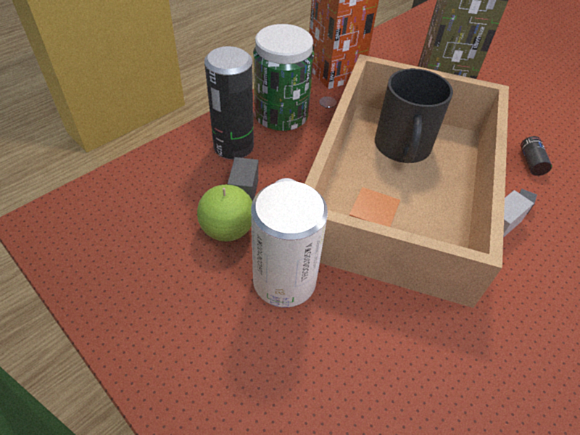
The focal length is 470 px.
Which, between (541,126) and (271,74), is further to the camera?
(541,126)

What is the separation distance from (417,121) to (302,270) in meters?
0.24

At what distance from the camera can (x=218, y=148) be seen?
596 millimetres

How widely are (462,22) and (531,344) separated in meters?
0.42

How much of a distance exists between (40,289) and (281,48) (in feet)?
1.24

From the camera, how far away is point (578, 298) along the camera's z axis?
1.632ft

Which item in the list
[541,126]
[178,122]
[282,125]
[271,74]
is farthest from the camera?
[178,122]

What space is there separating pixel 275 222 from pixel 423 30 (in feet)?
2.04

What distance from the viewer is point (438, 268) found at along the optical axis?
1.493ft

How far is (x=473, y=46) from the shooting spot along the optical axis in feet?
2.13

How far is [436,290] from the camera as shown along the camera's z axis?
0.48m

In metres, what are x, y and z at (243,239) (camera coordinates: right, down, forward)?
(-0.053, 0.025, 0.527)

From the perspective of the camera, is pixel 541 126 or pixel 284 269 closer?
pixel 284 269

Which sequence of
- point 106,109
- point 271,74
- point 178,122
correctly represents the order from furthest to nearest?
point 178,122 → point 106,109 → point 271,74

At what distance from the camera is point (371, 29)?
0.67 metres

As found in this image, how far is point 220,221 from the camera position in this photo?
483 mm

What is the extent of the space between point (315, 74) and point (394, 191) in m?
0.26

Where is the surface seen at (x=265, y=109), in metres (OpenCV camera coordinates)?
(-0.032, -0.143, 0.621)

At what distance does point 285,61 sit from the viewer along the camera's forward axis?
56.2 centimetres

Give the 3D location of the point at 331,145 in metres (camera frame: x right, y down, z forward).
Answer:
(0.047, -0.081, 0.522)

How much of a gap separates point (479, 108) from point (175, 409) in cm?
52.7

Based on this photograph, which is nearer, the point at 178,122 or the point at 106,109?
the point at 106,109

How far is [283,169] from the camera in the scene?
60.1cm
